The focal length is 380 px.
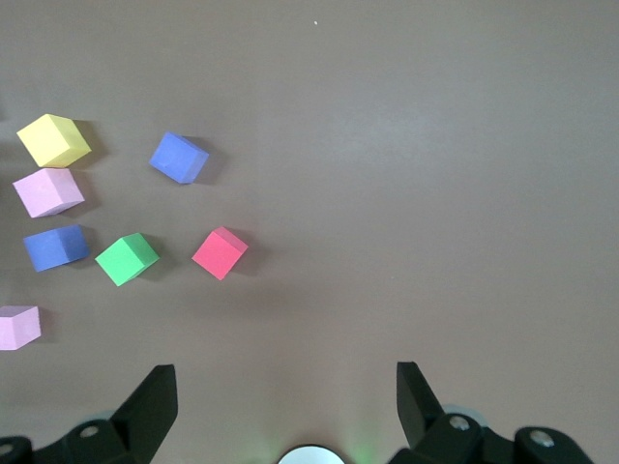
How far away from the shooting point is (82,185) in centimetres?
66.2

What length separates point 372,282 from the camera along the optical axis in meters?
0.67

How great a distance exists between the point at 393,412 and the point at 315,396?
0.494 ft

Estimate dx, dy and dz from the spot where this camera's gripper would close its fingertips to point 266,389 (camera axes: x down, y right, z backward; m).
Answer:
(0.236, -0.075, -0.545)

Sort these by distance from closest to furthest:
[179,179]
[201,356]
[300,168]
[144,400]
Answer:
[144,400] → [179,179] → [300,168] → [201,356]

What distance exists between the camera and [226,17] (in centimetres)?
61.5

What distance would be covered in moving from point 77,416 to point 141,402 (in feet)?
2.60

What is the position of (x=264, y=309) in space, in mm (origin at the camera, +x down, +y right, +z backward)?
(140, -86, -686)

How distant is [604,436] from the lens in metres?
0.70

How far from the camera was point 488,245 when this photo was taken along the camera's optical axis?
659mm

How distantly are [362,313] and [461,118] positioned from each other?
38.1cm

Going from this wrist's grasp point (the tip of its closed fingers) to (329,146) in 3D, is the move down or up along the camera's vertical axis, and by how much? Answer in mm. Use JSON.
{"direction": "up", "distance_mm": 209}

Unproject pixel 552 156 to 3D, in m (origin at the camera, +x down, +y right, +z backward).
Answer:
(-0.132, 0.412, -0.634)

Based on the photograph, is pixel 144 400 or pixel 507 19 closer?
pixel 144 400

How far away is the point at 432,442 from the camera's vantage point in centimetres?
9.7

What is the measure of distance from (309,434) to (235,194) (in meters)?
0.48

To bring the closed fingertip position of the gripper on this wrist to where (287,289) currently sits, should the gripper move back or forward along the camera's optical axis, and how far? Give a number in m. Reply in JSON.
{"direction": "forward", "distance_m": 0.516}

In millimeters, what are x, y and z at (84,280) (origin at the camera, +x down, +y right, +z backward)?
(87, -420, -686)

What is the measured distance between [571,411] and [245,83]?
0.84m

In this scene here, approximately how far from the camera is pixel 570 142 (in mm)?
630

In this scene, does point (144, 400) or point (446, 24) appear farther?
point (446, 24)

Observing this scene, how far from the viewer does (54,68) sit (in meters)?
0.63

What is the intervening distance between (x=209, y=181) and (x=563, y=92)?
61.7 cm

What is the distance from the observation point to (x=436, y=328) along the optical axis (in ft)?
2.24

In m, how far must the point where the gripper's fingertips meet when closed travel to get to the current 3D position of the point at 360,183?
0.52

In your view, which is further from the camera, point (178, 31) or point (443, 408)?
point (443, 408)

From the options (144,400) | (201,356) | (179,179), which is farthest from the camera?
(201,356)
